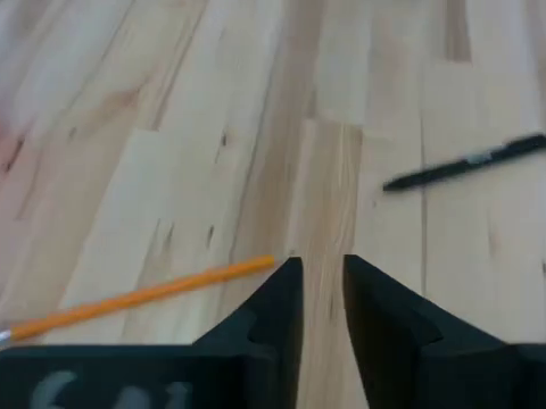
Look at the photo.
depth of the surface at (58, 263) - 24.0 cm
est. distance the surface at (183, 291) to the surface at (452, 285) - 16.4 cm
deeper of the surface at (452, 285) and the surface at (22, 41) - the surface at (22, 41)
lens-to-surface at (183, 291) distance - 22.7 cm
